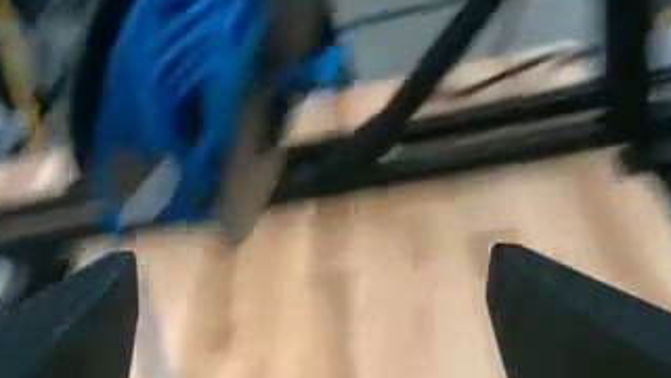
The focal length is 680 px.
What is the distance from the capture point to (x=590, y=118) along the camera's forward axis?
0.603m

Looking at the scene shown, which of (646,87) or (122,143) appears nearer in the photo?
(122,143)

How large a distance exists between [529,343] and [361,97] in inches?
26.02

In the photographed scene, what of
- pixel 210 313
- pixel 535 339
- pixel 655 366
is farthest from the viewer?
pixel 210 313

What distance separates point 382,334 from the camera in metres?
0.498

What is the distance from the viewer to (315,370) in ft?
1.596

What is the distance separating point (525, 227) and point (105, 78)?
1.523 ft

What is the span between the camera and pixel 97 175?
0.133 metres

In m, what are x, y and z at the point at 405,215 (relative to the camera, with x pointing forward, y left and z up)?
(0.589, -0.057, -0.022)

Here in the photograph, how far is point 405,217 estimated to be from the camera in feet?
1.927

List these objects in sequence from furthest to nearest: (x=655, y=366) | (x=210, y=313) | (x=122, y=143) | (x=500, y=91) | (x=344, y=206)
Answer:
(x=500, y=91) → (x=344, y=206) → (x=210, y=313) → (x=122, y=143) → (x=655, y=366)

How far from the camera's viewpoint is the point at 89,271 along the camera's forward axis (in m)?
0.089

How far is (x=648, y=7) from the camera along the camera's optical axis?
508 mm

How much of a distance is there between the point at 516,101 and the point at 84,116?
1.813 ft

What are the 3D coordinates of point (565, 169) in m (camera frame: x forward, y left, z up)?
(0.588, -0.188, 0.017)

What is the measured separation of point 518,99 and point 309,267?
24.9 cm

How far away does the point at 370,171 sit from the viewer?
2.004 ft

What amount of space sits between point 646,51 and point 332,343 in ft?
1.048

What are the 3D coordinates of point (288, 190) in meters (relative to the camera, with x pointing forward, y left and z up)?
(0.622, 0.045, 0.000)

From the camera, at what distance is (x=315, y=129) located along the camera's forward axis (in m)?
0.717

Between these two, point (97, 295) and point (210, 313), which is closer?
point (97, 295)

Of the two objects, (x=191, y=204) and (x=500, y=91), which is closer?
(x=191, y=204)

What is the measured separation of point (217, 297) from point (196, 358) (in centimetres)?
6.1
